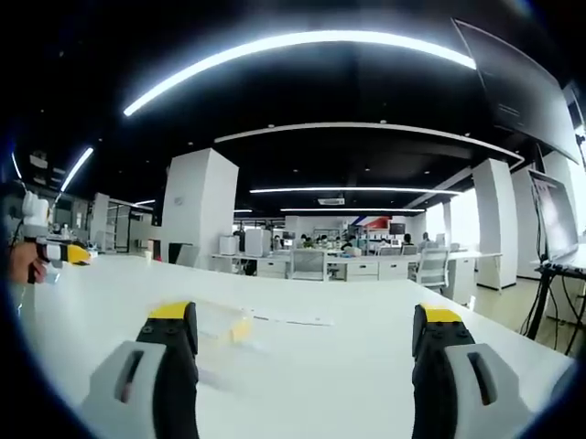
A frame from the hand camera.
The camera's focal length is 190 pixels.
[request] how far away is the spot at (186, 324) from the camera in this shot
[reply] From the viewpoint of this photo, the spot at (186, 324) is 0.08 m away.
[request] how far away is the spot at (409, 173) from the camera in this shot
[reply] From the viewpoint of this photo, the spot at (409, 173) is 4.12 m away.
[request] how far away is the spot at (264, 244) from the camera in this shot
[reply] From the viewpoint of this photo, the spot at (264, 244) is 2.72 m away.
